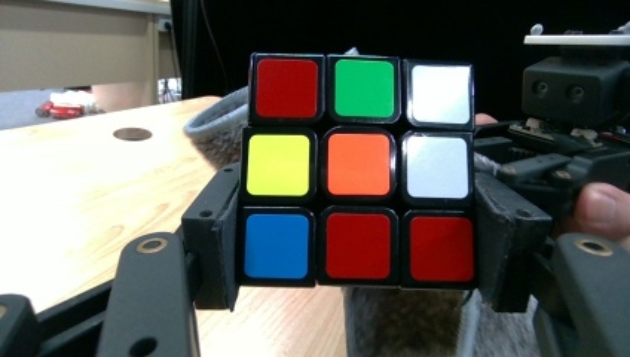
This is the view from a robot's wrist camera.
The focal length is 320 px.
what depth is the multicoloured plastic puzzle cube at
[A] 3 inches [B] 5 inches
[A] 3 inches
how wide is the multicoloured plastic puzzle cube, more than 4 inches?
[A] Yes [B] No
[B] No
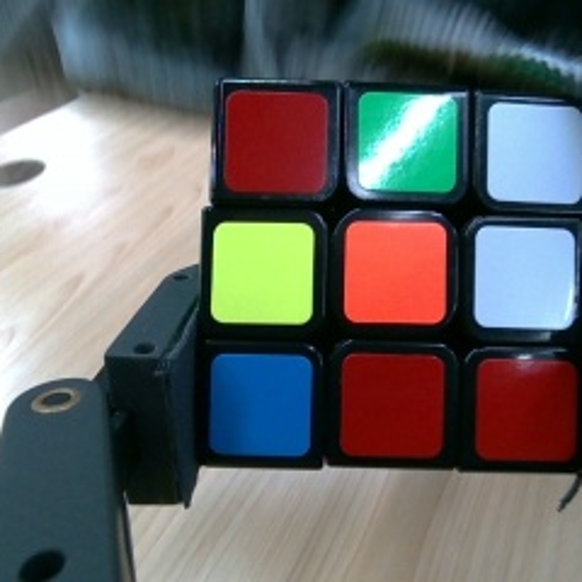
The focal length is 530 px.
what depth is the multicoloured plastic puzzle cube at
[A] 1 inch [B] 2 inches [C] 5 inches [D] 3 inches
[D] 3 inches
